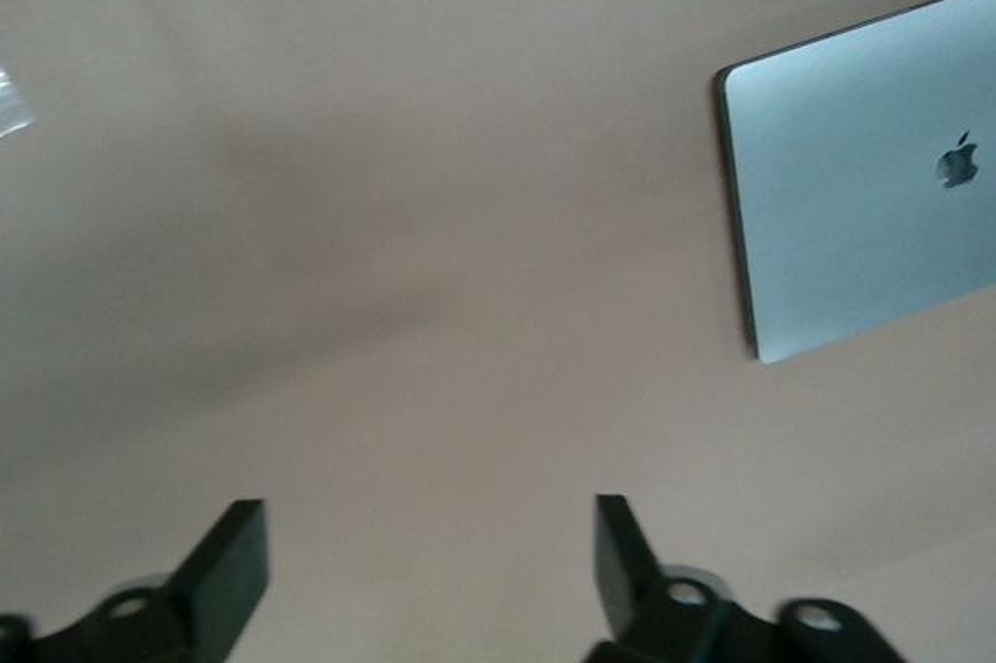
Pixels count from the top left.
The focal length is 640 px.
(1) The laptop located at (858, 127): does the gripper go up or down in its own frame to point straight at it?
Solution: up
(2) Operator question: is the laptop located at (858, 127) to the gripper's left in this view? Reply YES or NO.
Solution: NO
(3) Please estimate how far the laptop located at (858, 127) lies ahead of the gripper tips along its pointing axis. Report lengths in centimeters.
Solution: 25.1 centimeters
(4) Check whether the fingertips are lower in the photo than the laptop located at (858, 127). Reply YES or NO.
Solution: YES
